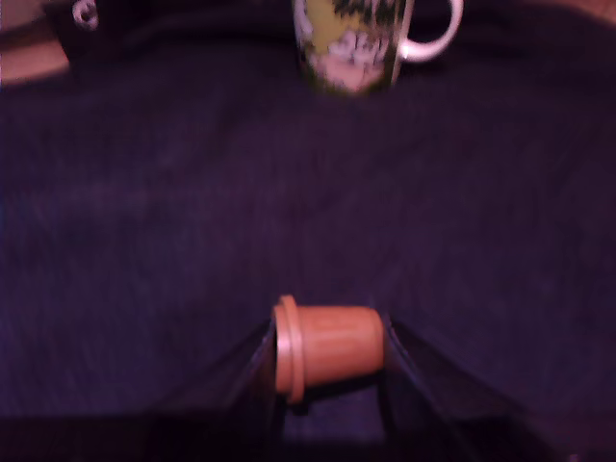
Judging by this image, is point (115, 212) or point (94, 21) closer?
point (115, 212)

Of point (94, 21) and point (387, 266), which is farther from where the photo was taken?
point (94, 21)

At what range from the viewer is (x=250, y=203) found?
214mm

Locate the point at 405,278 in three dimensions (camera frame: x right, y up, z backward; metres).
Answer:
(0.039, -0.018, -0.180)

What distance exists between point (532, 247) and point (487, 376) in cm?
6.8

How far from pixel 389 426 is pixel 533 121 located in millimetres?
197

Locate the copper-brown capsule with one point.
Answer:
(327, 347)

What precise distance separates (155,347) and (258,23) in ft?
0.829

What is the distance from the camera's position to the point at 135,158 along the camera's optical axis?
24.5 cm

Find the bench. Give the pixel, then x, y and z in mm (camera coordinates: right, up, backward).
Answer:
(144, 212), at (-80, 11, -210)

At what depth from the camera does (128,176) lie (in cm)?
23.1

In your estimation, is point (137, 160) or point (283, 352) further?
point (137, 160)

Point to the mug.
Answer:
(351, 42)

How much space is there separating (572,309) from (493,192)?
6.8 cm

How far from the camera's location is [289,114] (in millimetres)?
274

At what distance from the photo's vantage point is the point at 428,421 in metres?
0.085

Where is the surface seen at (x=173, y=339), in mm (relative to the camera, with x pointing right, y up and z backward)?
(-51, -39, -163)

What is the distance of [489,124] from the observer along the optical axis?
252mm

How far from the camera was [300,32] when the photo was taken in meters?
0.281

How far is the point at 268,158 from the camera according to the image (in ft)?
0.791
